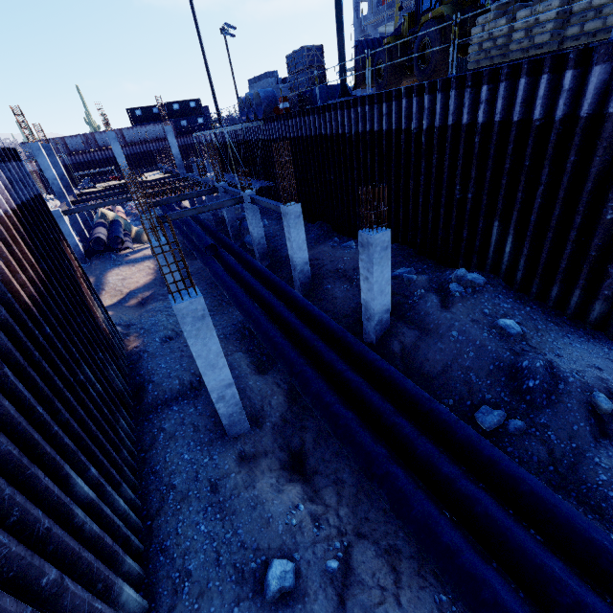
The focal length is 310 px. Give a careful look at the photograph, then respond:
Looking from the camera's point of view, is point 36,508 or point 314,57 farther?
point 314,57

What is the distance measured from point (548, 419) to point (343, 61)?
1544cm

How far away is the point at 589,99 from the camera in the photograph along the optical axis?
6.67m

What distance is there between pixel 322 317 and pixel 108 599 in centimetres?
761

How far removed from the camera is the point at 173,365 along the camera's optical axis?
1070 cm

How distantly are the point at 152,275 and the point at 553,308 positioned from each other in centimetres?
2076

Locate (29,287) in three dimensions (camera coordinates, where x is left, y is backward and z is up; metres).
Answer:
(5.44, -6.02, 0.37)

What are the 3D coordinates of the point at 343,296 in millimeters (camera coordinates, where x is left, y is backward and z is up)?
(-1477, -12273, 403)

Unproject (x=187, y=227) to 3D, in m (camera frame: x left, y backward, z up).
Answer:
(7.93, -20.39, 5.26)

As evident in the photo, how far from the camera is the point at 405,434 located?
6.09 m

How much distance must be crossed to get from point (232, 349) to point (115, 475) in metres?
6.20

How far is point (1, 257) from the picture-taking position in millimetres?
5582

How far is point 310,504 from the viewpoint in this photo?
6.91 m

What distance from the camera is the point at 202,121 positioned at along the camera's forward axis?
5338 centimetres

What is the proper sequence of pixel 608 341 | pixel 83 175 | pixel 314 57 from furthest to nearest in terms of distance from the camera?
1. pixel 83 175
2. pixel 314 57
3. pixel 608 341

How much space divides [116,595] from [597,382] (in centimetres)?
1016

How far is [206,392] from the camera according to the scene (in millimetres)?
9836

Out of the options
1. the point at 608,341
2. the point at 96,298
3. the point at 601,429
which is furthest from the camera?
the point at 96,298

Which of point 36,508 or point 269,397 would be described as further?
point 269,397

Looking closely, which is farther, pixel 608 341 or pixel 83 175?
pixel 83 175

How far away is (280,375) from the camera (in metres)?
10.7

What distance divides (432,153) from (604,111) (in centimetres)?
465

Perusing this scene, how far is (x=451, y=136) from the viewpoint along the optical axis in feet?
31.8
